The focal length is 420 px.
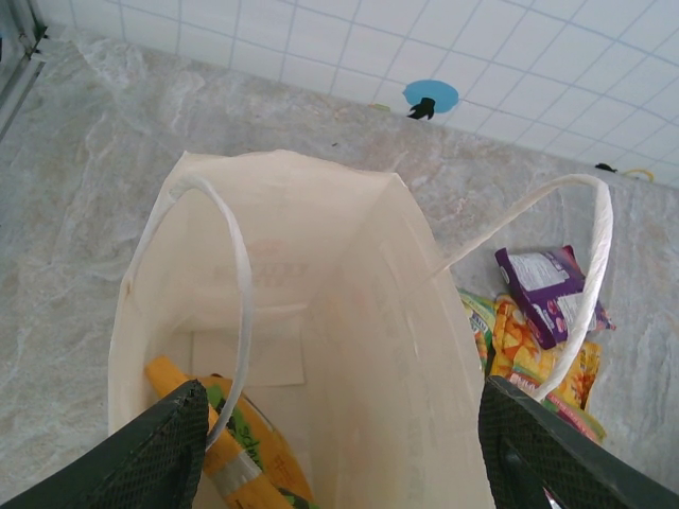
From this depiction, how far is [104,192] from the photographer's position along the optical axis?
0.453 meters

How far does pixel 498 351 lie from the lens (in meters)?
0.492

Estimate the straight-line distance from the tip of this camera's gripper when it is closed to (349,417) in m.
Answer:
0.253

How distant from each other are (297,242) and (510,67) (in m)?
0.496

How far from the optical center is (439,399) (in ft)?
0.709

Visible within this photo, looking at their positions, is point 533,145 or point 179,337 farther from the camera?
point 533,145

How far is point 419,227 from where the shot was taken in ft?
0.720

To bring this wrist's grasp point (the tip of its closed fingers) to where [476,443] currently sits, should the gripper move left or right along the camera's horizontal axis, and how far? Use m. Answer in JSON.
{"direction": "right", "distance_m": 0.062}

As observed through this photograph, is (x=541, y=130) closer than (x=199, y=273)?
No

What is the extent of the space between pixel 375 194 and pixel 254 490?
17.8 centimetres

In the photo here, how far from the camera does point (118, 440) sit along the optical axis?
66mm

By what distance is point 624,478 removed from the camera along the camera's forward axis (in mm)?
55

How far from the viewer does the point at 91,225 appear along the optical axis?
43.3 centimetres

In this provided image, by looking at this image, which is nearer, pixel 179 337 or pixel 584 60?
pixel 179 337

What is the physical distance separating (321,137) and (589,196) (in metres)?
0.470

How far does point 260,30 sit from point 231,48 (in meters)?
0.053

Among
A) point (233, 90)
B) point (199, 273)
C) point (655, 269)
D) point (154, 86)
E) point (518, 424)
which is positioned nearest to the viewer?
point (518, 424)

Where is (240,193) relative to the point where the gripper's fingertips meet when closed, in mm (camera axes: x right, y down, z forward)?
(-55, -68, 134)

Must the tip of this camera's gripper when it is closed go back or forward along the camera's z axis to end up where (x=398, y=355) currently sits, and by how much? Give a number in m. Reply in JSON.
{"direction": "forward", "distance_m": 0.160}

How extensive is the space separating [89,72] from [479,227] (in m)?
0.554

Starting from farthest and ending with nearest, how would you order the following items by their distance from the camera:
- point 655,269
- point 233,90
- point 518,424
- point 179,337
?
point 655,269, point 233,90, point 179,337, point 518,424

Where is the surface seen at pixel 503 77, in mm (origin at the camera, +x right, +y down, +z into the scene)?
(247, -267, 617)

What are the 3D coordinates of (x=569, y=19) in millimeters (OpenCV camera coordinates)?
(302, -310, 538)

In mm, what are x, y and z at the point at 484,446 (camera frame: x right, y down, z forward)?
(33, 42, 92)

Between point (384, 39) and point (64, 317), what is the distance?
51.3cm

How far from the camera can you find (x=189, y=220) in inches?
9.66

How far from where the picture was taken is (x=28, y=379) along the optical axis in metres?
0.357
